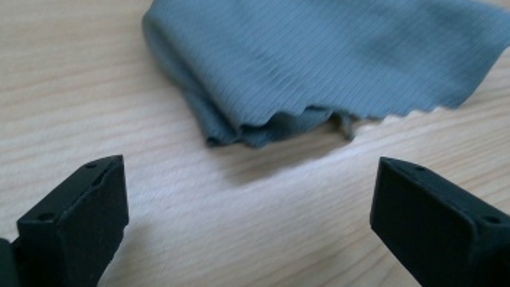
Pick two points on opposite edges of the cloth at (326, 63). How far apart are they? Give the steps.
Physical span ≈ 15.3 cm
Edge pixels: (157, 63), (493, 63)
Apparent span = 493 − 157 = 336 px
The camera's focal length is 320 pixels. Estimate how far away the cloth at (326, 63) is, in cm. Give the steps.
Distance from the camera = focal length × physical span ÷ apparent span = 320 × 15.3 ÷ 336 = 14.6 cm
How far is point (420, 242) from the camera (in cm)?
7.5
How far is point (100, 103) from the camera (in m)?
0.134
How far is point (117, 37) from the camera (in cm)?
15.4
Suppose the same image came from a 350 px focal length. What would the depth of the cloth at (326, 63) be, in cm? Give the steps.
Distance from the camera = focal length × physical span ÷ apparent span = 350 × 15.3 ÷ 336 = 15.9 cm
